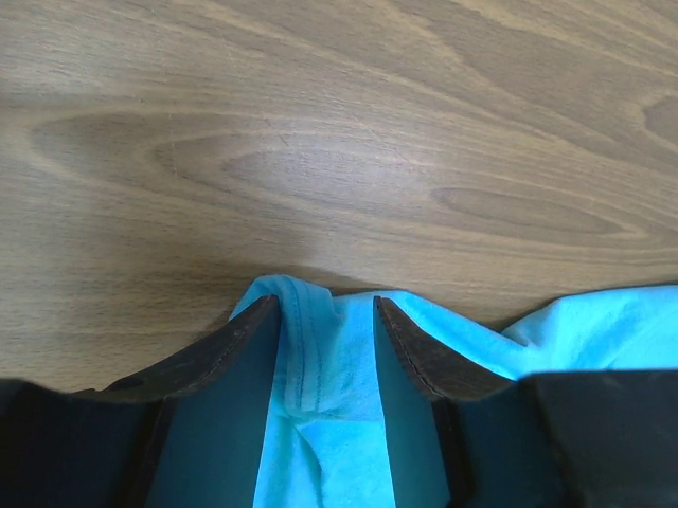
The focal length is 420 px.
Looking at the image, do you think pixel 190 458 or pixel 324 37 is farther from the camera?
pixel 324 37

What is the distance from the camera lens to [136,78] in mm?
131

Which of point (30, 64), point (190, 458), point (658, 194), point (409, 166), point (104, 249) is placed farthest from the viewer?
point (658, 194)

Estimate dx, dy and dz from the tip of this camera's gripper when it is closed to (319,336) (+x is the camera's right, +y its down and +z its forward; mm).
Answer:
(-3, 13, 12)

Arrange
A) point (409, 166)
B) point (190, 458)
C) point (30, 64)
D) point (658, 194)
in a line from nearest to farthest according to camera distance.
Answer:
point (190, 458) → point (30, 64) → point (409, 166) → point (658, 194)

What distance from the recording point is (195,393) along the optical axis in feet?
0.220

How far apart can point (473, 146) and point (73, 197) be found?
165 millimetres

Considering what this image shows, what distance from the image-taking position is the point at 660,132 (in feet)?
0.839

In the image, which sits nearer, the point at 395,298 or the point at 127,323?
the point at 127,323

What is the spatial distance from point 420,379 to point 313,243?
10.5cm

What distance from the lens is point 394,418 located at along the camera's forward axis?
96mm

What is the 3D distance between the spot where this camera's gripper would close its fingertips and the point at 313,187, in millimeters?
49

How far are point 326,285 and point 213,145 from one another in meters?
0.073

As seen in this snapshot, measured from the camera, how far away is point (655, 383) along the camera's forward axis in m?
0.034

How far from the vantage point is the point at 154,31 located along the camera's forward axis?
13.0cm

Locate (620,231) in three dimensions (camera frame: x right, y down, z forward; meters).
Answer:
(0.179, -0.018, 0.263)

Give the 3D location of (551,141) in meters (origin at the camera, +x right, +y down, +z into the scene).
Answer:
(0.111, -0.063, 0.217)

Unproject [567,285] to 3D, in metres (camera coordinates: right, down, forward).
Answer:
(0.139, 0.016, 0.253)

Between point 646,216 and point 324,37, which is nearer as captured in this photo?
point 324,37

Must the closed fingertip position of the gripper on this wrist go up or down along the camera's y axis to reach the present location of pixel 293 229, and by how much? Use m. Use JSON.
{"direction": "up", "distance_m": 0.029}

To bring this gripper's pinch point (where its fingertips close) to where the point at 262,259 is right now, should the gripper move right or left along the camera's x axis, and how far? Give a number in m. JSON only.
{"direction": "left", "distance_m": 0.026}

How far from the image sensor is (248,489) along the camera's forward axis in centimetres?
10.2

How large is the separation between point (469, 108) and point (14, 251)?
0.185 meters

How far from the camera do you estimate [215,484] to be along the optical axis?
7.8 cm

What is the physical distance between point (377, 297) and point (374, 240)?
4.4 cm

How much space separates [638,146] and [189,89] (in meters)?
0.257

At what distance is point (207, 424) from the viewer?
7.1 cm
